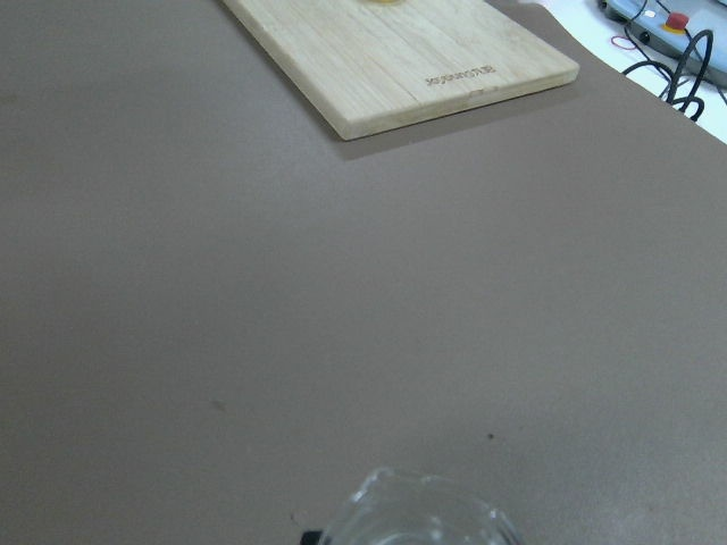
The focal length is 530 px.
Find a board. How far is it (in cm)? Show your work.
Pixel: (379, 65)
Endpoints: (283, 69), (577, 69)
Size in pixels = 577 - 283 = 294 px
Real size: about 25.5 cm
Distance from the camera = focal length * real size / size in pixels = 530 * 25.5 / 294 = 46.0 cm
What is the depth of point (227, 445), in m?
0.228
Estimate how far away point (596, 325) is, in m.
0.296
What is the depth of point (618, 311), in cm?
30.5
